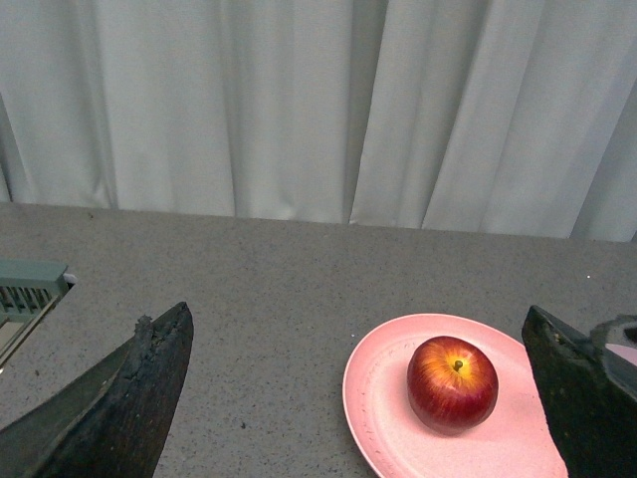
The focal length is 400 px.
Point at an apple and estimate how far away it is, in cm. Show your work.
Location: (452, 377)
Endpoints: (452, 337), (452, 434)
Apparent span = 434 - 337 = 97 px
Actual span: about 8.4 cm
Distance from the camera = focal length * actual span / apparent span = 400 * 8.4 / 97 = 34.6 cm
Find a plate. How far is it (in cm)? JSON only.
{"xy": [405, 448], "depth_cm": 35.5}
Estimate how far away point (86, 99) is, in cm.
61.0
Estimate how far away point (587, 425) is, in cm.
7.7
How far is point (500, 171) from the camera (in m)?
0.637
